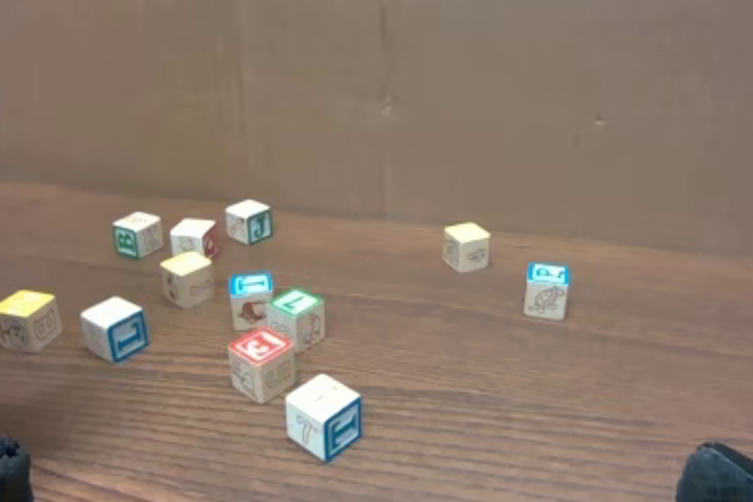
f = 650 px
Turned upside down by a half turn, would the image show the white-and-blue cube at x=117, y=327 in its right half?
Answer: Yes.
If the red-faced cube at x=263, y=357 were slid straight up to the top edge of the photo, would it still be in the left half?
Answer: Yes.
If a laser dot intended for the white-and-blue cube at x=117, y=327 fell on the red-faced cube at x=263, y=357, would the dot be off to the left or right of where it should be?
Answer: Right.
